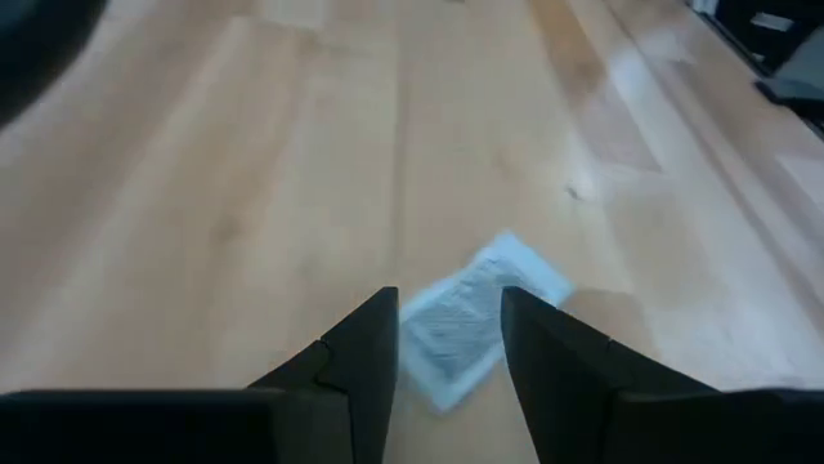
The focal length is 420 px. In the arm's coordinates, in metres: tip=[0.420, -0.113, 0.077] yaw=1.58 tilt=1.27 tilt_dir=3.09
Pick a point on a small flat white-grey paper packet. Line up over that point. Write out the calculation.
Small flat white-grey paper packet: pixel (475, 316)
Spot straight below the gripper: (436, 351)
Error right in the picture ≈ 0.012 m
Error up in the picture ≈ 0.014 m
Picture right, in the arm's axes = (cos(yaw), sin(yaw)) = (cos(1.58), sin(1.58)) = (-0.009, 1.000)
Picture up, in the arm's axes = (-sin(yaw), cos(yaw)) = (-1.000, -0.009)
Move = error right * picture right + error up * picture up = 0.012 * (-0.009, 1.000) + 0.014 * (-1.000, -0.009) = (-0.014, 0.012) m
Goal = tip + move = (0.420, -0.113) + (-0.014, 0.012) = (0.406, -0.101) m
Length of the move = sqrt((-0.014)^2 + 0.012^2) = 0.018 m
Lined up already (within 0.02 m)? 0.018 < 0.02, so yes
